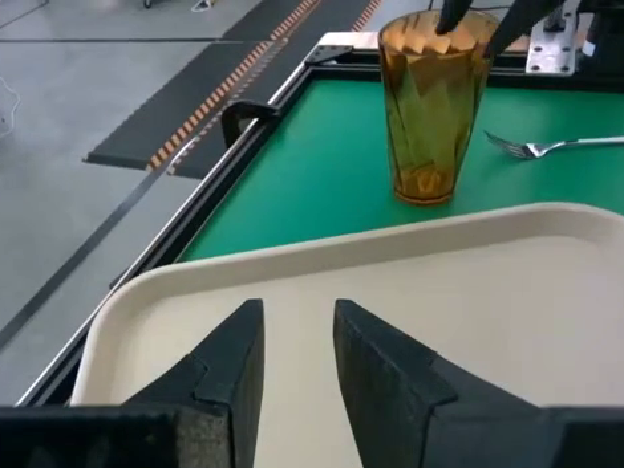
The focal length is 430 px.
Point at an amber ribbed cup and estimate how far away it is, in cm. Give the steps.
Position in the image: (432, 106)
Edges: (385, 107), (478, 107)
Size in pixels = 478 - 385 = 93 px
Physical size ≈ 7.3 cm
Distance from the camera = focal length * physical size / size in pixels = 430 * 7.3 / 93 = 33.8 cm
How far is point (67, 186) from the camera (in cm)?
218.1
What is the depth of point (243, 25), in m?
3.181
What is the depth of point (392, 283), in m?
0.363
